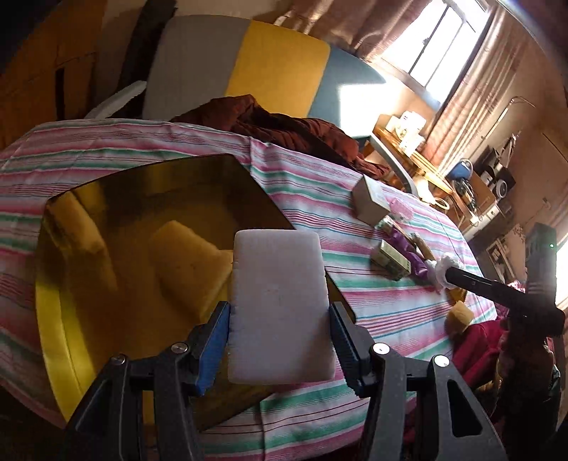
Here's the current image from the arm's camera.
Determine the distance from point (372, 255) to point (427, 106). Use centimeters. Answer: Around 159.3 centimeters
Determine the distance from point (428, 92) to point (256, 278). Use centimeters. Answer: Around 183.3 centimeters
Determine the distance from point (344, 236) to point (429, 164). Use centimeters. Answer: Around 139.0 centimeters
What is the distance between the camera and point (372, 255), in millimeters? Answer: Around 344 millimeters
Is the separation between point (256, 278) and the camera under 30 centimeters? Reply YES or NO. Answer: YES
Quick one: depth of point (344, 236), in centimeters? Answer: Around 35.4 centimeters
